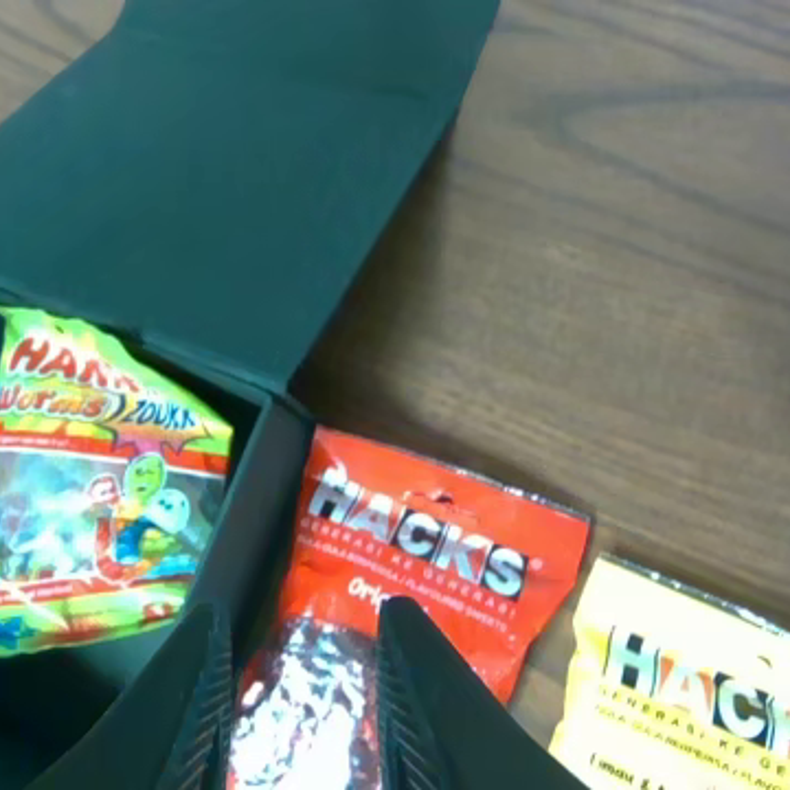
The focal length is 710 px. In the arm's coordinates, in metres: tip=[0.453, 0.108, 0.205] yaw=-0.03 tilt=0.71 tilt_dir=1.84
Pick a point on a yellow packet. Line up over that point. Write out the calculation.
Yellow packet: at (712, 703)
Spot straight below the gripper: (422, 594)
Error right in the image ≈ 0.100 m
Error up in the image ≈ -0.035 m
Image right, in the arm's axes = (cos(yaw), sin(yaw)) = (cos(-0.03), sin(-0.03)) = (1.000, -0.030)
Image up, in the arm's axes = (-sin(yaw), cos(yaw)) = (0.030, 1.000)
Move = error right × image right + error up × image up = 0.100 × (1.000, -0.030) + (-0.035) × (0.030, 1.000) = (0.099, -0.038) m
New position = tip + move = (0.453, 0.108) + (0.099, -0.038) = (0.552, 0.070) m
Distance to move = √(0.099² + (-0.038)²) = 0.106 m
Already lined up (within 0.02 m)? 0.106 ≥ 0.02, so no
